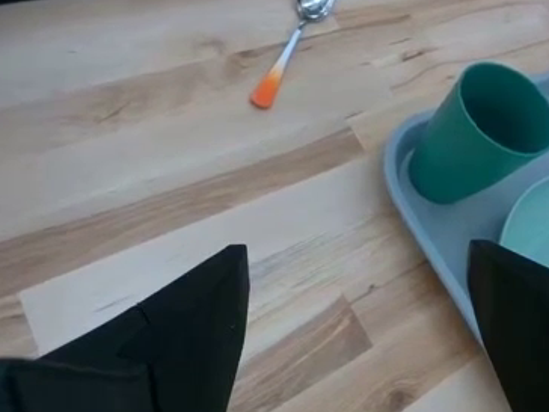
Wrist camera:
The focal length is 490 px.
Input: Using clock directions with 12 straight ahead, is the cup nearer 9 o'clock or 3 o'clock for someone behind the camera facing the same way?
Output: 3 o'clock
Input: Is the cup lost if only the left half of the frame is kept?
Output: yes
